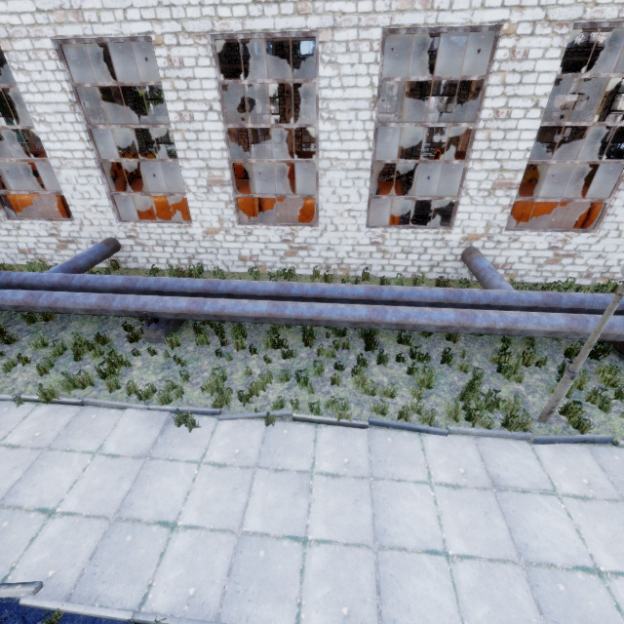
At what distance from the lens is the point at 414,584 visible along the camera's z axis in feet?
13.5

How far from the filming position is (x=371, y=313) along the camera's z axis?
7.33 m

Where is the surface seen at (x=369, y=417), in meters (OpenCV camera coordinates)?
(1.16, 2.15, 6.35)

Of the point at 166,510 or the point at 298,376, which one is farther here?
the point at 298,376

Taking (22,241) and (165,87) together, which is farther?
(22,241)

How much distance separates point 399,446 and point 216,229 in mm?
9141

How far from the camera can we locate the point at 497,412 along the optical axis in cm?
642

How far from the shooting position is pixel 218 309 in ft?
25.0

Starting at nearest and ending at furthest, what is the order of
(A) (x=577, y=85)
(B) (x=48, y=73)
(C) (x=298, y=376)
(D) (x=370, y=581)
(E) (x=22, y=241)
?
(D) (x=370, y=581), (C) (x=298, y=376), (B) (x=48, y=73), (E) (x=22, y=241), (A) (x=577, y=85)

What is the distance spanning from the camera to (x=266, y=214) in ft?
44.5

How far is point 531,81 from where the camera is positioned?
8.11 metres

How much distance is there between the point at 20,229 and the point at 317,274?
1147 centimetres

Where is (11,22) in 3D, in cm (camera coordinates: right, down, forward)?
(-819, -787, 849)

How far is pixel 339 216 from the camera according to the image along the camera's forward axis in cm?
1050

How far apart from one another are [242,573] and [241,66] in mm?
28317

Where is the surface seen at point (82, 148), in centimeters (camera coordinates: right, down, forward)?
(-743, -528, 1009)

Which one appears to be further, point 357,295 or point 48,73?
point 48,73

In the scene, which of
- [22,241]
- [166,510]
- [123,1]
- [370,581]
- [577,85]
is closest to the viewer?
[370,581]

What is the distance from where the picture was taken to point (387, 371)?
744 cm

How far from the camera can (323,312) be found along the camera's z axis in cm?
742

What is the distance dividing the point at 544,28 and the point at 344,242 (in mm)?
7153

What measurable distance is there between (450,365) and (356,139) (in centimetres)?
690

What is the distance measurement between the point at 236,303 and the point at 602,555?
25.2 feet
